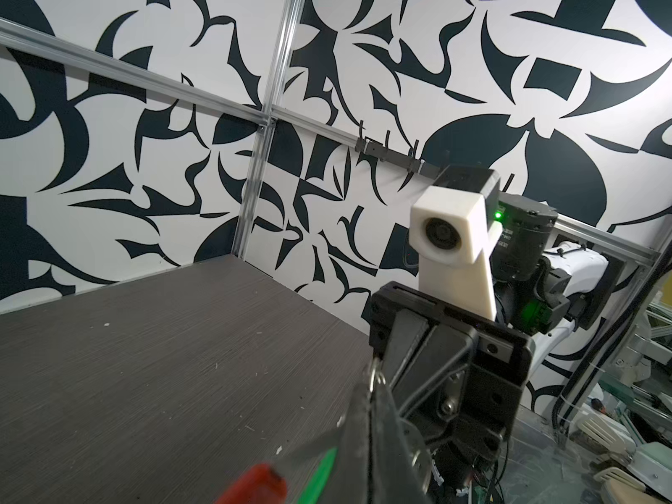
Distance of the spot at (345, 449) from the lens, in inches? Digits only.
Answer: 2.8
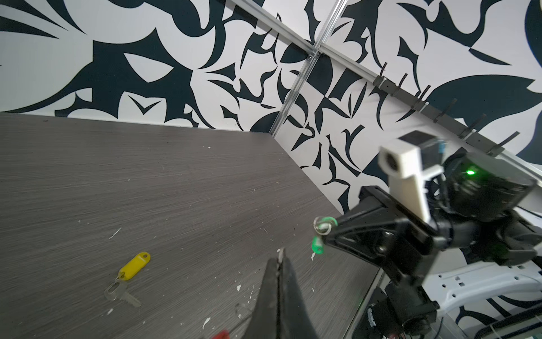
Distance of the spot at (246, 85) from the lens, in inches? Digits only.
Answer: 30.2
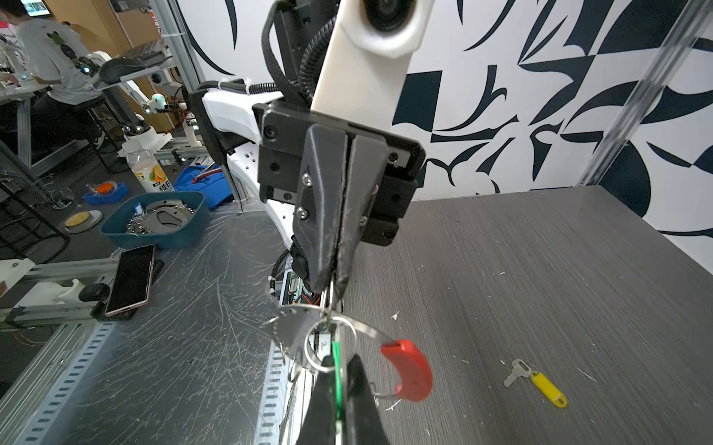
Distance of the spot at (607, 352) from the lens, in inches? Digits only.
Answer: 15.8
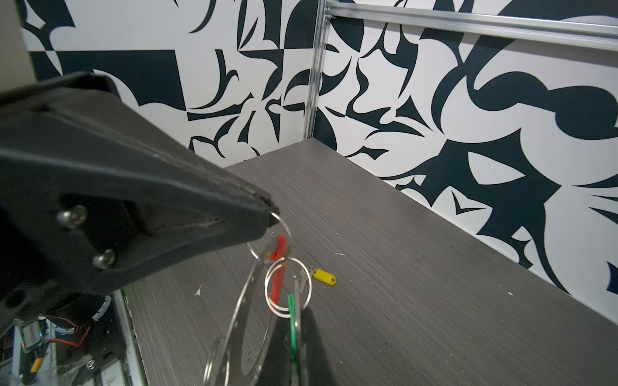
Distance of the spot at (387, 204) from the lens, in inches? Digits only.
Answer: 24.9
